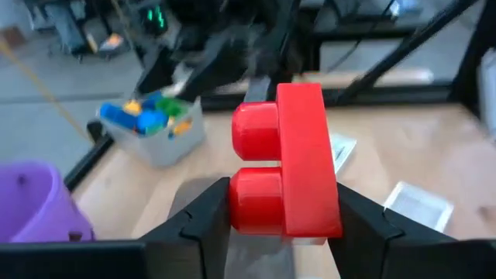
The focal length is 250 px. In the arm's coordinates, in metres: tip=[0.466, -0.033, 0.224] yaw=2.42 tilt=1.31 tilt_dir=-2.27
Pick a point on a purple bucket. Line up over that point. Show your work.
Purple bucket: pixel (42, 218)
Going straight down, the gripper lands at: (273, 185)
Offset right in the picture: about -0.218 m
Offset up in the picture: about 0.073 m (as if seen from straight overhead; perspective puts the point's pixel below the landing spot)
Picture right, in the arm's axes = (cos(yaw), sin(yaw)) = (cos(2.42), sin(2.42)) = (-0.751, 0.661)
Picture up, in the arm's axes = (-sin(yaw), cos(yaw)) = (-0.661, -0.751)
Move = offset right * picture right + offset up * picture up = -0.218 * (-0.751, 0.661) + 0.073 * (-0.661, -0.751) = (0.115, -0.199) m
Goal = tip + move = (0.466, -0.033) + (0.115, -0.199) = (0.581, -0.232) m
Distance to move = sqrt(0.115^2 + (-0.199)^2) = 0.230 m
Lined up to begin with (within 0.02 m)? 0.230 >= 0.02, so no
